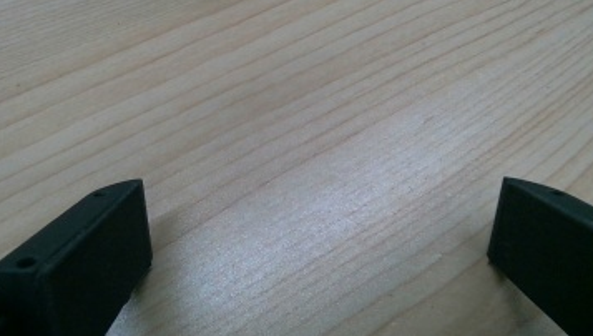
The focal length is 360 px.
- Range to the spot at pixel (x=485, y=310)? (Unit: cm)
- 9.5 cm
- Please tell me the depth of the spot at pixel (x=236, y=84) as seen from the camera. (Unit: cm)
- 12.6 cm
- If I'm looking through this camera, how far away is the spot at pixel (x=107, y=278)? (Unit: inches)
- 2.6 in
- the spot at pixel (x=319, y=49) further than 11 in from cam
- No
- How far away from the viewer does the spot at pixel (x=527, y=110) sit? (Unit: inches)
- 4.9 in
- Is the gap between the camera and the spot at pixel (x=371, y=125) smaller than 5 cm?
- No
